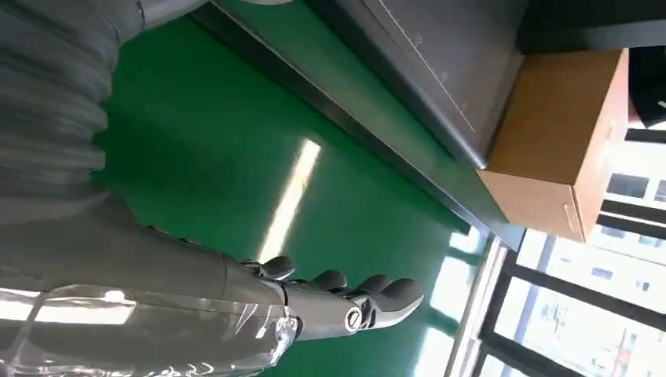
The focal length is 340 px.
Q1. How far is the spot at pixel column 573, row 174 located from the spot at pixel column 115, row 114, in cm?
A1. 48.0 cm.

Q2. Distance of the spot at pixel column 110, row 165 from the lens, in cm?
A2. 23.8 cm.

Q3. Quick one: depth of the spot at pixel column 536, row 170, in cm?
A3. 43.6 cm.

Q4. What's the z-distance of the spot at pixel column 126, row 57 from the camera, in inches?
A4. 9.1 in.

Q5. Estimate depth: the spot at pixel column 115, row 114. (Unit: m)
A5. 0.235 m.

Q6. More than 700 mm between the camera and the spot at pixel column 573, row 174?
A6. Nope.

